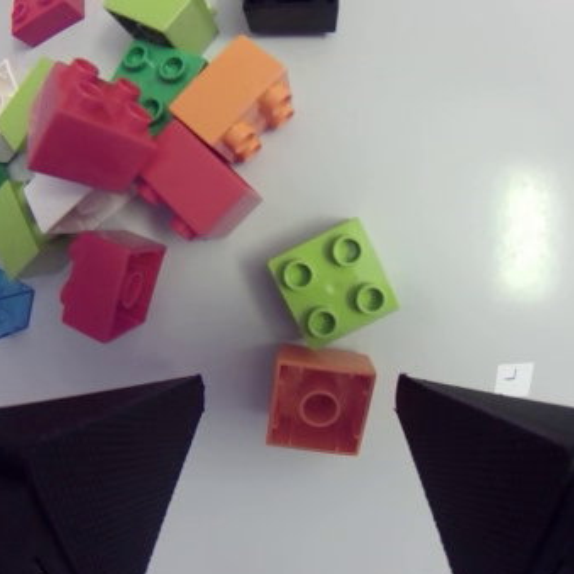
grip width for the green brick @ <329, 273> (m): 0.03
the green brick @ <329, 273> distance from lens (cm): 12
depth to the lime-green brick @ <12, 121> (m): 0.10
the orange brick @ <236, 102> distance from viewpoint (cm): 10
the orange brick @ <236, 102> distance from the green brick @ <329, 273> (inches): 2
